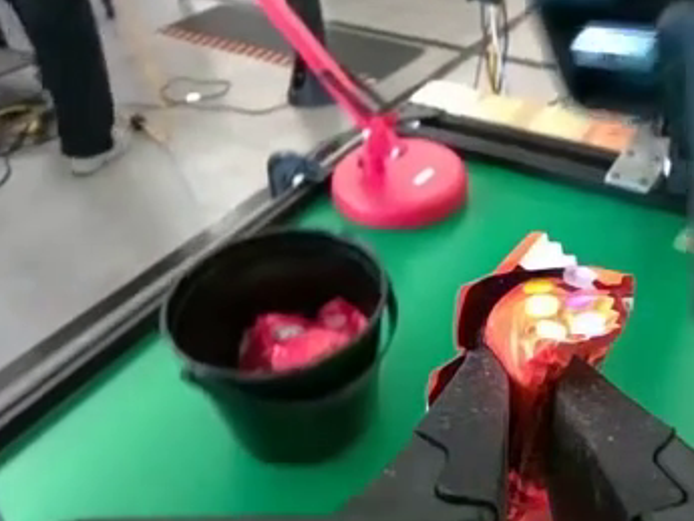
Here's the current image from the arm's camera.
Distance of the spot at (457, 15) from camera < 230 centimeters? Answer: no
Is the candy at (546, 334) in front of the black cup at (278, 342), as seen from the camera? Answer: yes
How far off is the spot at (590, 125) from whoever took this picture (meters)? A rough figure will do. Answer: 0.79
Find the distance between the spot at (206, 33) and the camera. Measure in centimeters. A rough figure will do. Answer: 378
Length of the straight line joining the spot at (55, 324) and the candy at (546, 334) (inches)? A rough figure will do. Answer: 82
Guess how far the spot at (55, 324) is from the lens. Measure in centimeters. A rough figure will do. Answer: 199
